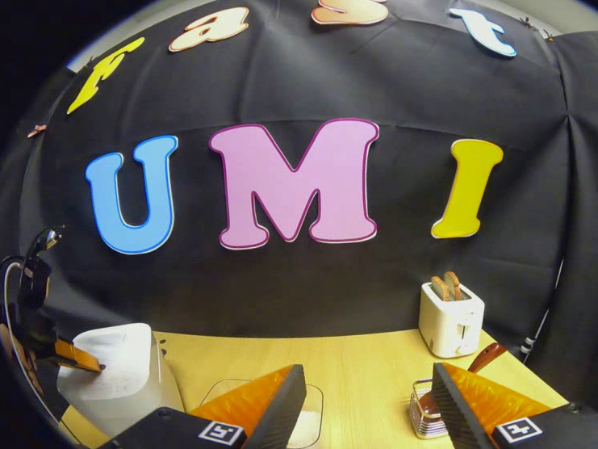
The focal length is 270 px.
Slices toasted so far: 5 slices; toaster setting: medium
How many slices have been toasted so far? 5 slices
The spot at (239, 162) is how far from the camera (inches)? 21.0 inches.
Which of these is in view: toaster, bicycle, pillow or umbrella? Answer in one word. Toaster
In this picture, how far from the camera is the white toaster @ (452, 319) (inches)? 18.4 inches.
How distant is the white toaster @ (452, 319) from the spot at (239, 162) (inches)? 24.2 inches.
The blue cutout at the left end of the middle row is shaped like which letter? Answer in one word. U
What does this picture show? A gripper with orange-lined fingers faces a light wooden table holding a white toaster with toast, a wire holder and a white container, in front of a black backdrop with colorful letters.
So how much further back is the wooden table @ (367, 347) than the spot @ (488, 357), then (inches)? 14.0 inches.
